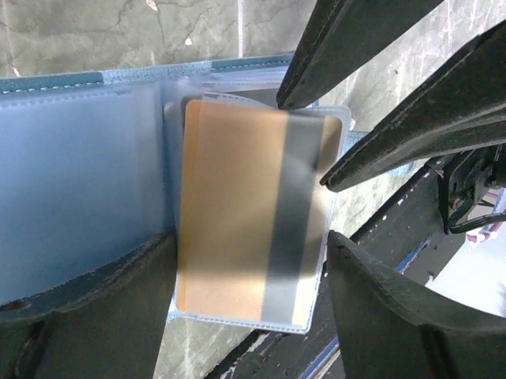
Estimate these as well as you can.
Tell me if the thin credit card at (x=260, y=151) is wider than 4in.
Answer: No
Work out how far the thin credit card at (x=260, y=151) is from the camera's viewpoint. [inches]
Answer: 5.1in
